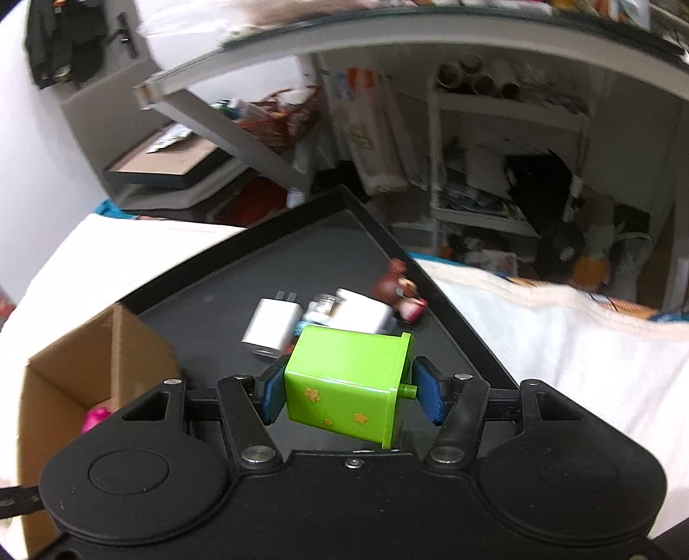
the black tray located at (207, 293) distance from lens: 313 mm
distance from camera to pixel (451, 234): 793 mm
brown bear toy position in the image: (392, 280)
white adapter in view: yes
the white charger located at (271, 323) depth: 252 mm
